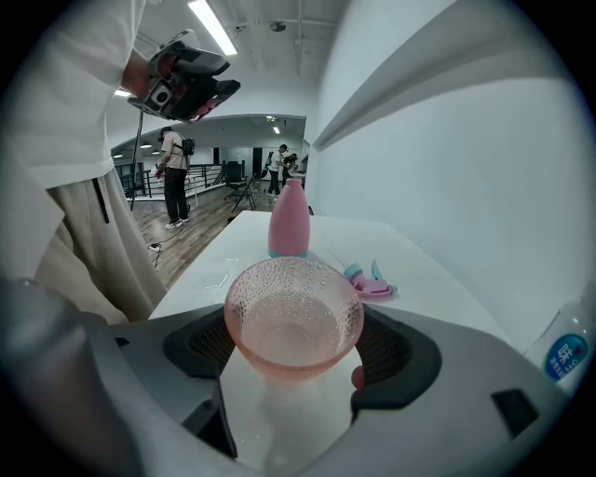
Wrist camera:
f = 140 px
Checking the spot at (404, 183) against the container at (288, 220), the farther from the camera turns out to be the spot at (404, 183).
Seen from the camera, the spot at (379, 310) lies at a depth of 2.6 in.
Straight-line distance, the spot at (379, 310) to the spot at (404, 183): 26.5 in.
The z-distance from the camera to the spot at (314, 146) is 112.6 in.
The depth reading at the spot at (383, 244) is 15.0 in.
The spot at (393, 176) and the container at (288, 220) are 25.5 in apart.
